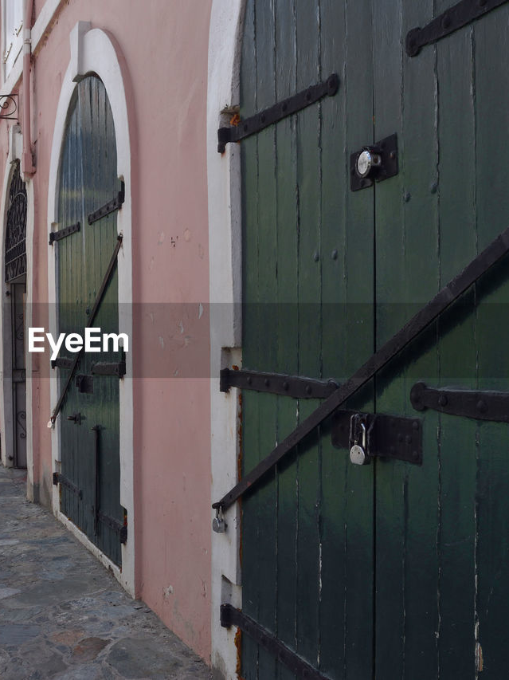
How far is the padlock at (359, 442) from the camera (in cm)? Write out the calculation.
Edges: (358, 413), (358, 465)
Physical size: about 16.6 cm
Size in pixels = 465 - 413 = 52 px
Focal length: about 740 px
Distance = focal length * physical size / size in pixels = 740 * 16.6 / 52 = 236.2 cm
